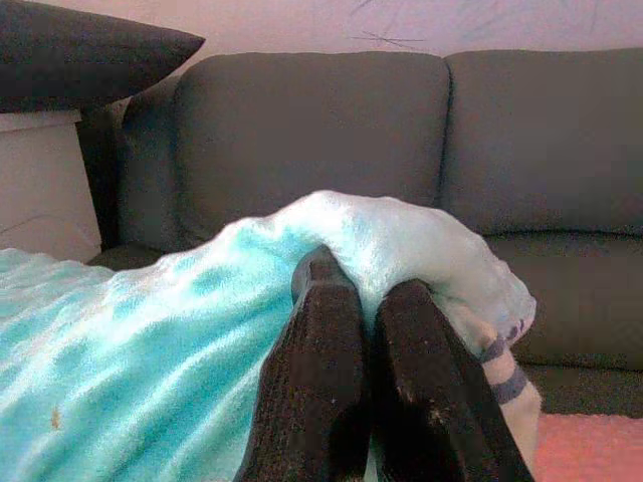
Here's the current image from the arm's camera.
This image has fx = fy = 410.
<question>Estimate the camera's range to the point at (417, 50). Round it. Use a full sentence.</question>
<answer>The distance from the camera to the point at (417, 50) is 85 centimetres.</answer>
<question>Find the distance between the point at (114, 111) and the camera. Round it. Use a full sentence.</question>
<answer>The estimated depth of the point at (114, 111) from the camera is 81 centimetres.</answer>
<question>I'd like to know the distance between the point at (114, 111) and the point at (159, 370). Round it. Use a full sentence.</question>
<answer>The point at (114, 111) and the point at (159, 370) are 85 centimetres apart.</answer>
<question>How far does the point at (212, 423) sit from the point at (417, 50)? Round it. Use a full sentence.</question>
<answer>Going straight from the point at (417, 50) to the point at (212, 423) covers 90 centimetres.</answer>
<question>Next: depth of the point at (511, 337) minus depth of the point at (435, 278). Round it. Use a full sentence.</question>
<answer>Along the optical axis, the point at (511, 337) is offset behind the point at (435, 278) by 3 centimetres.</answer>
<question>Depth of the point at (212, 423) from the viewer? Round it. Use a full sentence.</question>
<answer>Measured from the camera, the point at (212, 423) is 9 centimetres away.</answer>
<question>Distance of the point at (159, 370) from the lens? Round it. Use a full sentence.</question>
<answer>Relative to the camera, the point at (159, 370) sits at a depth of 10 centimetres.</answer>
